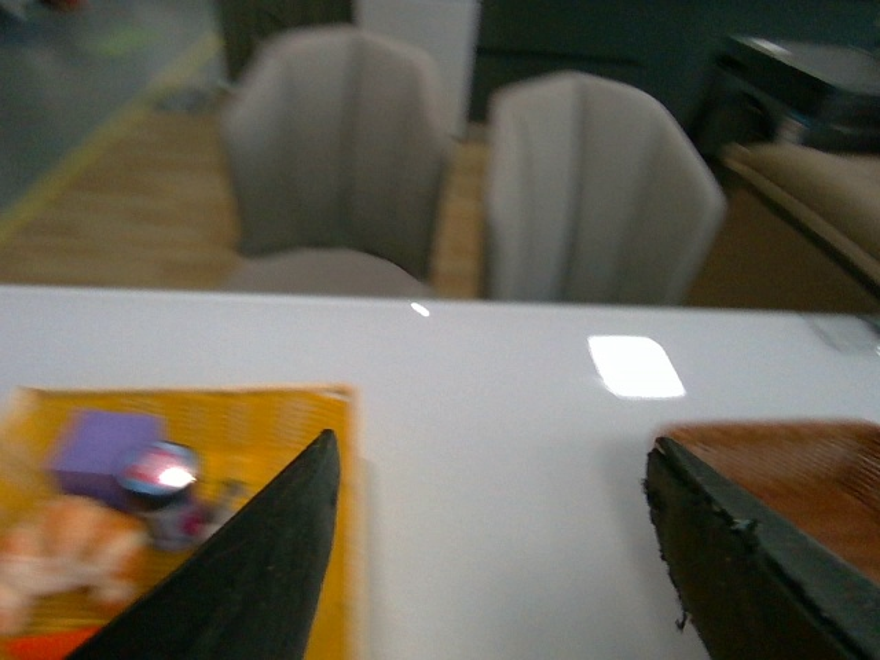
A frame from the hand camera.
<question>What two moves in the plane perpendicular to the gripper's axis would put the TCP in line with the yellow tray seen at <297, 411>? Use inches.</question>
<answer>Left 5.0in, then down 8.4in</answer>
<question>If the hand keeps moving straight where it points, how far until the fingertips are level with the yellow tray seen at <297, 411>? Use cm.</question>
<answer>About 28.7cm</answer>
